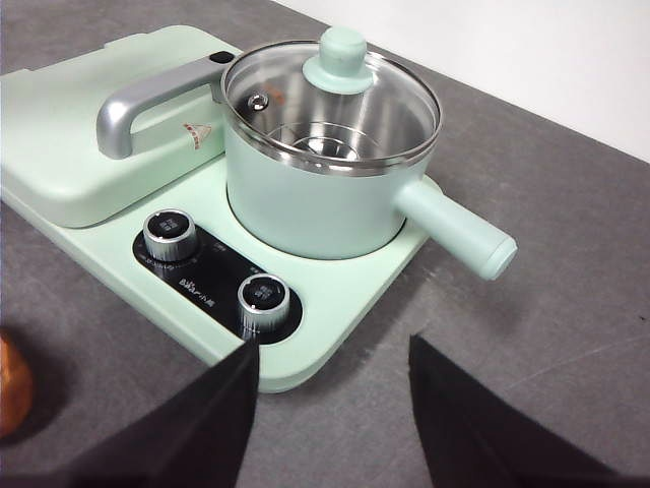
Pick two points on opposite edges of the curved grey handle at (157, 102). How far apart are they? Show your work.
Physical size ≈ 12.6 cm
Edges: (97, 138), (233, 58)
Size in the image = sqrt((233 - 97)^2 + (138 - 58)^2) = 158 px
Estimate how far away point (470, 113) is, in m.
0.626
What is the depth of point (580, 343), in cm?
38.9
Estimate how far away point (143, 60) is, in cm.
42.9
